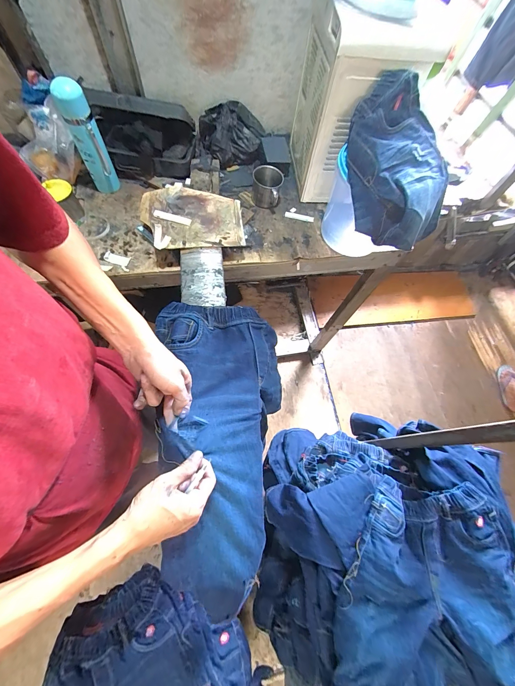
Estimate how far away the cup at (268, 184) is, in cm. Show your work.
Edges: (268, 165), (268, 209)
True span ≈ 12.2 cm
Apparent span = 209 - 165 = 44 px
Focal length ≈ 270 px
Distance = focal length · true span / apparent span = 270 · 12.2 / 44 = 74.9 cm
